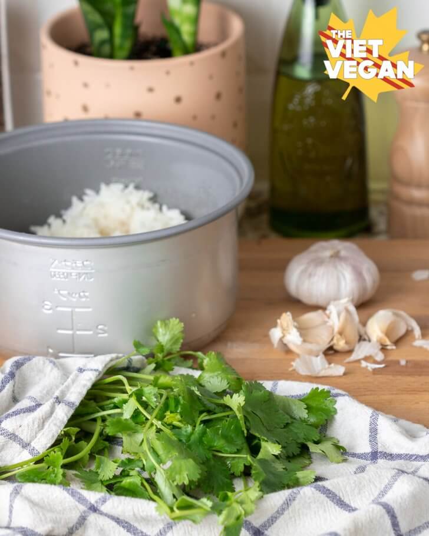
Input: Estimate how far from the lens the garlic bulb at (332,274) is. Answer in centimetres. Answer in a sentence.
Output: Relative to the camera, the garlic bulb at (332,274) sits at a depth of 83 centimetres.
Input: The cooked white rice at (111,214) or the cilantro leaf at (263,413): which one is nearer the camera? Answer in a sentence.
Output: The nearer to the camera, of the cooked white rice at (111,214) and the cilantro leaf at (263,413), is the cilantro leaf.
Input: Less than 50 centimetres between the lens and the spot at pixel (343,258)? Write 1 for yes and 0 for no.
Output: 0
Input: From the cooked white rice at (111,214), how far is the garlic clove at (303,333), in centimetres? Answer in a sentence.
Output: The distance separating the cooked white rice at (111,214) and the garlic clove at (303,333) is roughly 14 centimetres.
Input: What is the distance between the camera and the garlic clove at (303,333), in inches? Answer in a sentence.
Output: The garlic clove at (303,333) is at a depth of 32 inches.
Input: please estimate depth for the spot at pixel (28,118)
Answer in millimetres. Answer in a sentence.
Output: The spot at pixel (28,118) sits 1012 millimetres from the camera.
